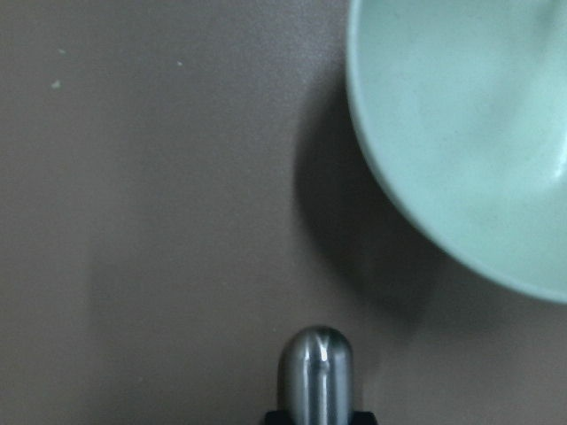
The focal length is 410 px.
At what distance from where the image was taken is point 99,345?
0.512 ft

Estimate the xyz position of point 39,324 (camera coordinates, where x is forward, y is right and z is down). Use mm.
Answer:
(155, -93, 43)

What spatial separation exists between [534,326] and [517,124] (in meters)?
0.08

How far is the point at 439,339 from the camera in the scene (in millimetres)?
164

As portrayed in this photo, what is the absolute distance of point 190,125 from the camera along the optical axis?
0.16 m

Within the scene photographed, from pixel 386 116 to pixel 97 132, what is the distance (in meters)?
0.11

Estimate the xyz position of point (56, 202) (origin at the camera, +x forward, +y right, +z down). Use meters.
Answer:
(0.156, -0.087, -0.003)

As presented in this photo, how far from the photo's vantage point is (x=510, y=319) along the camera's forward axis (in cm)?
16.6

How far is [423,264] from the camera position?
0.538 feet

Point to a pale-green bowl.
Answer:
[470, 133]

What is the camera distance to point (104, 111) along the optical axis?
0.515 feet

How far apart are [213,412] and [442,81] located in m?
0.16

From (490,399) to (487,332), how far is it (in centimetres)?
2.7

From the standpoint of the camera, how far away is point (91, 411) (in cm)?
15.6

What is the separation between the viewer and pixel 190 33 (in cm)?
15.9
